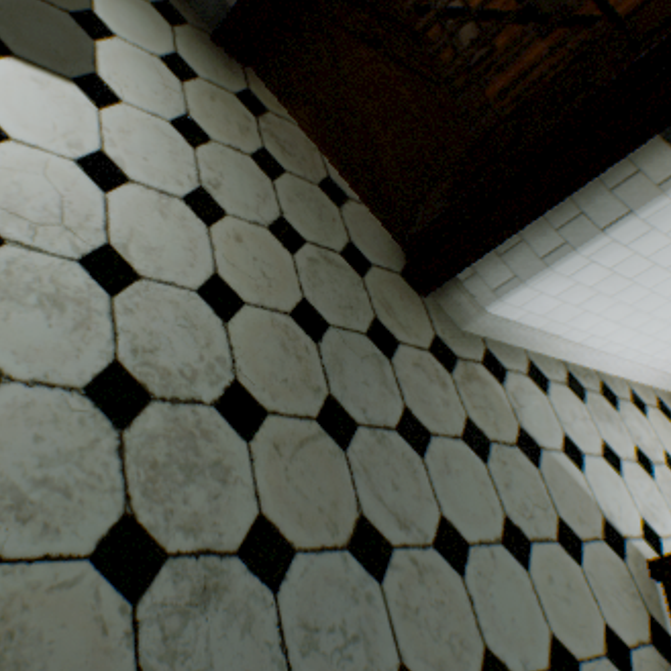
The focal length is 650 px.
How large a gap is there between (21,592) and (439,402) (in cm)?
183

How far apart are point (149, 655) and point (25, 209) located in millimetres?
1205

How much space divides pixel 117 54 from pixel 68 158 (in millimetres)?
734

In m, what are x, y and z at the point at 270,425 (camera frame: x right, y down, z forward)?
(-0.21, 0.27, 2.05)

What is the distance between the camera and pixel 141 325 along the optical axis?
188 centimetres

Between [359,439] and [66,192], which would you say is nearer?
[66,192]

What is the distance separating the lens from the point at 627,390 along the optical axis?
14.6ft

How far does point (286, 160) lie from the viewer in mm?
2968

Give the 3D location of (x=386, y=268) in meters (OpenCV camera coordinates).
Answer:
(0.23, -0.33, 3.09)

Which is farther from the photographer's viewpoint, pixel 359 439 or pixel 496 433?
pixel 496 433

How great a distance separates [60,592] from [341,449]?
1046 millimetres

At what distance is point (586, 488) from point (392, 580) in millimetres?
1583

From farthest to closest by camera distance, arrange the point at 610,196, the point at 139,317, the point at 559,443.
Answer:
1. the point at 559,443
2. the point at 610,196
3. the point at 139,317

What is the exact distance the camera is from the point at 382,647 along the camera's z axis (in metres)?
1.94

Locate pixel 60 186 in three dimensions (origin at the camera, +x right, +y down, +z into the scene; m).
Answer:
(-0.86, -0.46, 1.91)

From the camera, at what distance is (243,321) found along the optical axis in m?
2.20

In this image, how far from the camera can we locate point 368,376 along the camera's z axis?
254 centimetres

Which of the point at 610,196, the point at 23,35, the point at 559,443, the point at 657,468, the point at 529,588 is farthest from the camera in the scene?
the point at 657,468

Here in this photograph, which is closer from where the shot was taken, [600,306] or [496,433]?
[496,433]

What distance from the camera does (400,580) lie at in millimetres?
2120

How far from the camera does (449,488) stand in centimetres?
254

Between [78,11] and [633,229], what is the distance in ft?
8.12

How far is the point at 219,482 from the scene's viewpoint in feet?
5.93
